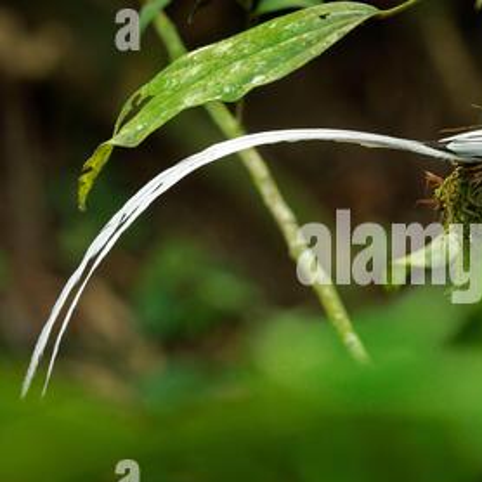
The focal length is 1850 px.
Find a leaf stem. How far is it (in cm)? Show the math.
Location: (273, 203)
Edges: (162, 13), (366, 359)
Span in the image = sqrt((366 - 162)^2 + (359 - 13)^2) = 402 px
True span ≈ 22.8 cm
Depth = focal length * true span / span in the image = 1850 * 22.8 / 402 = 104.9 cm
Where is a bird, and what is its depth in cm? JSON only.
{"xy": [448, 149], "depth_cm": 94.5}
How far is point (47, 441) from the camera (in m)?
0.447
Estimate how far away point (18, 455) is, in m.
0.447
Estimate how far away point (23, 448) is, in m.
0.447
